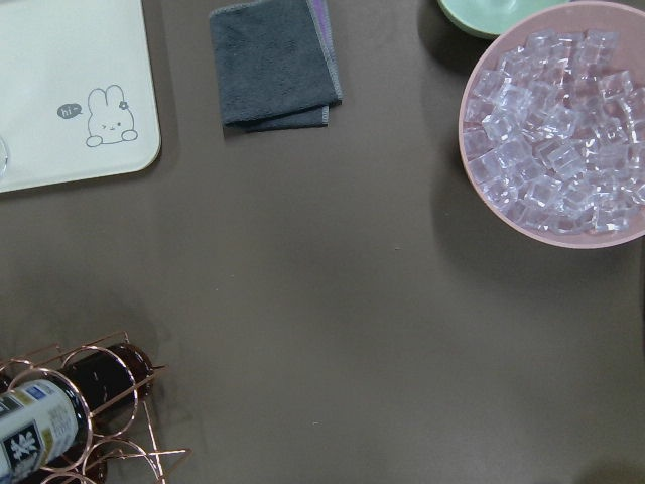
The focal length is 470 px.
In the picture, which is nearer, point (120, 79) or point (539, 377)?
point (539, 377)

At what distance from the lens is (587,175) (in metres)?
0.410

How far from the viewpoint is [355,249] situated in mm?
491

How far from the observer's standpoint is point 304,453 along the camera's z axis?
50.2 cm

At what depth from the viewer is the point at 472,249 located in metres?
0.479

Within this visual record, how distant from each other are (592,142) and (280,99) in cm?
29.9

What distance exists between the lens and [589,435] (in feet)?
1.551

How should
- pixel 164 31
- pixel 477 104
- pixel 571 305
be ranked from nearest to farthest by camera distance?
pixel 477 104 → pixel 571 305 → pixel 164 31

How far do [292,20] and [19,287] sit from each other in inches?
16.70

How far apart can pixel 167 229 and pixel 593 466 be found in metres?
0.509

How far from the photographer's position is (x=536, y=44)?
0.403 meters

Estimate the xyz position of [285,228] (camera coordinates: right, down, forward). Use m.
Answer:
(-0.041, -0.013, 0.498)

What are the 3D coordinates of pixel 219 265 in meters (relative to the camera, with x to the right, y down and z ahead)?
(-0.113, 0.027, 0.506)

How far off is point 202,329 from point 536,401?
359mm

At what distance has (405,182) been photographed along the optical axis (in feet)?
1.587

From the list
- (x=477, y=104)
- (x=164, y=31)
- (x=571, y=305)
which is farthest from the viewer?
(x=164, y=31)

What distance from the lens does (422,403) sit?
1.601ft

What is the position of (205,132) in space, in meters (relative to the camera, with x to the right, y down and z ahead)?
(-0.128, -0.117, 0.503)

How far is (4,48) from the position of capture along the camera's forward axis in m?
0.523

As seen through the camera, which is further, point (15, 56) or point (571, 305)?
point (15, 56)

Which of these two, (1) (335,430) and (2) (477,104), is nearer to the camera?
(2) (477,104)

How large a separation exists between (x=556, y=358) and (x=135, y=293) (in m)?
0.451

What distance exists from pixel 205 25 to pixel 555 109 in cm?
36.4
